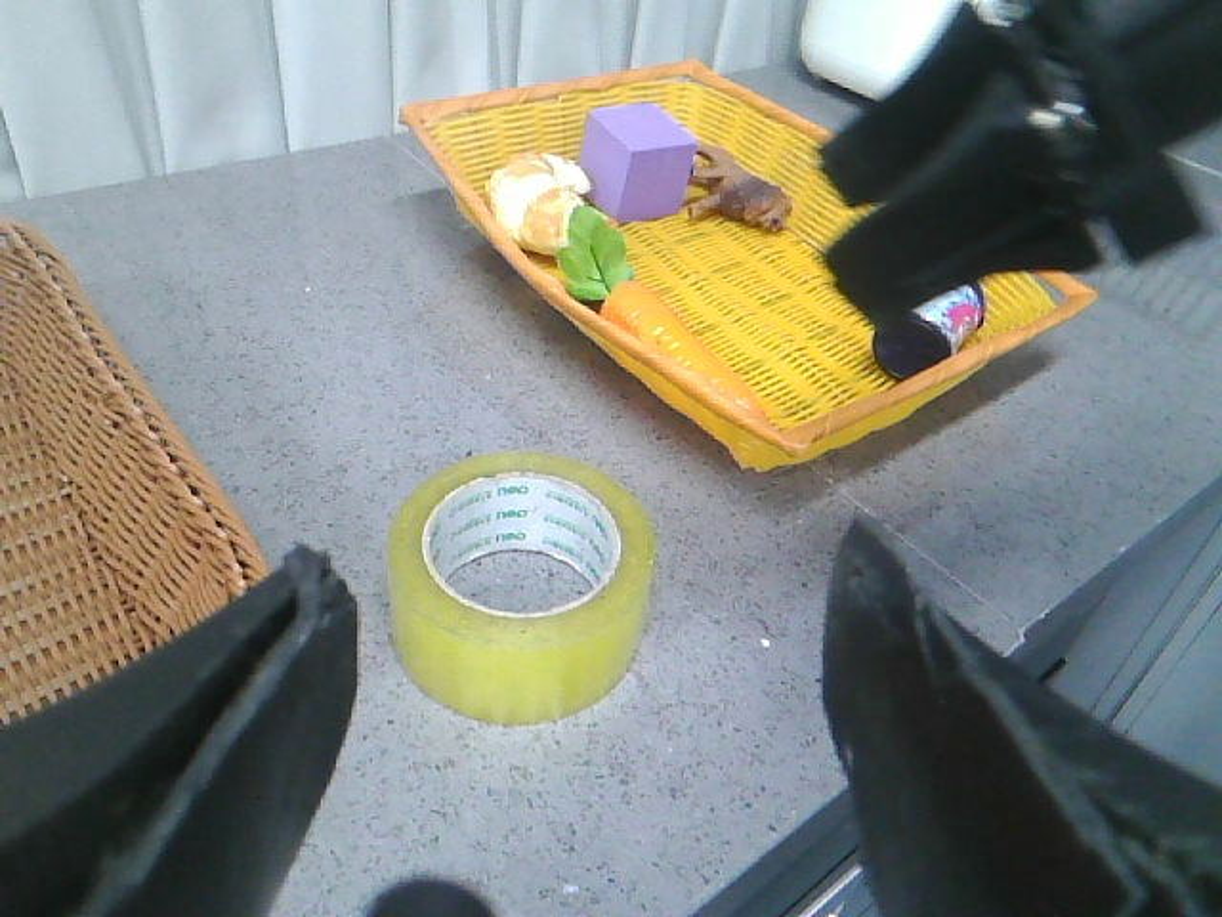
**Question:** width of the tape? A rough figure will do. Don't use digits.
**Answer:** Four inches

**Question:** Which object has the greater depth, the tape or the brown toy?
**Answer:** The brown toy

